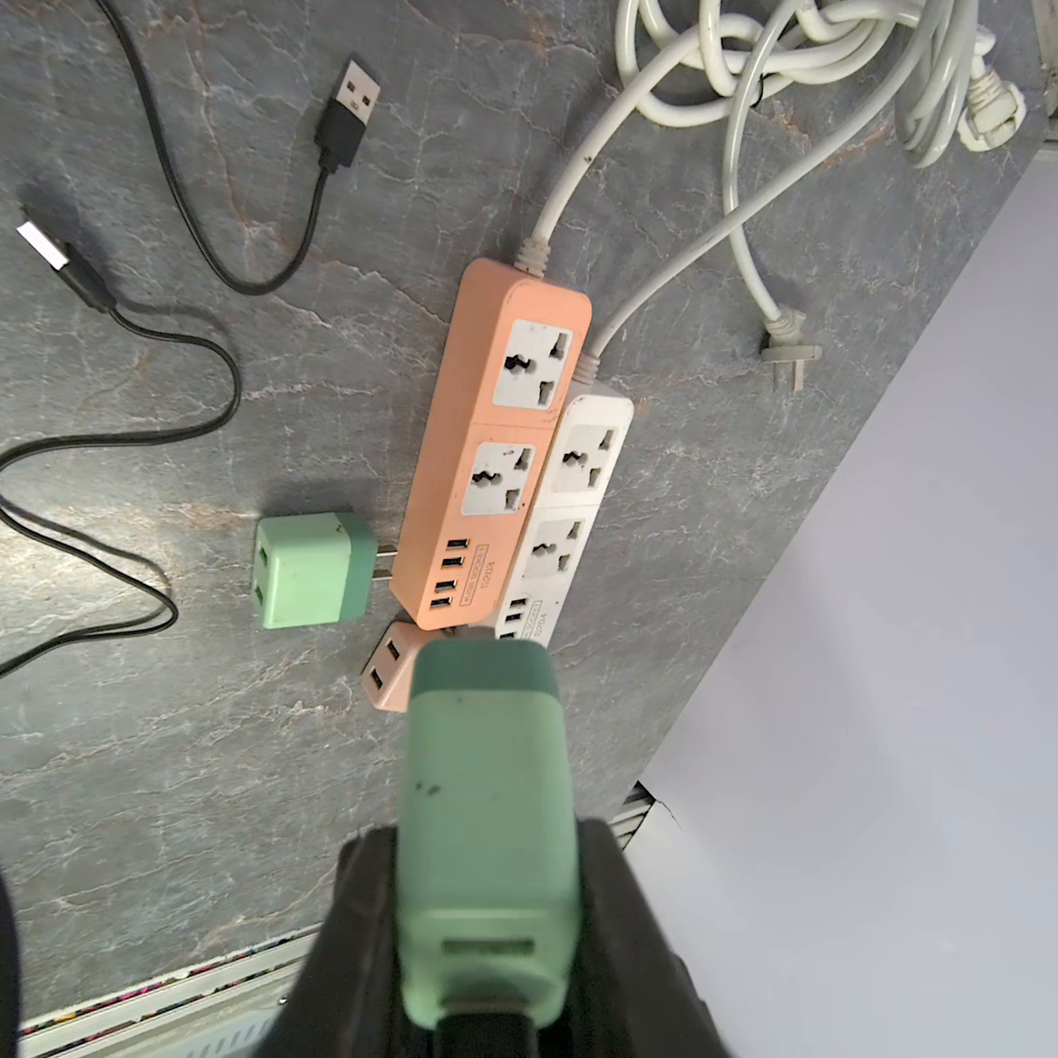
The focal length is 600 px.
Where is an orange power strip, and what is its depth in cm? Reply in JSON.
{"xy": [517, 321], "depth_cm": 23.4}
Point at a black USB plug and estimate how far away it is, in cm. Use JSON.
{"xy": [347, 112], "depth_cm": 19.1}
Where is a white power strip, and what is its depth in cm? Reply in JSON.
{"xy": [594, 424], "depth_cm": 28.8}
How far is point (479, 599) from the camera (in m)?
0.304
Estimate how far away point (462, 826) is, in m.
0.073
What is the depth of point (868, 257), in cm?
40.9
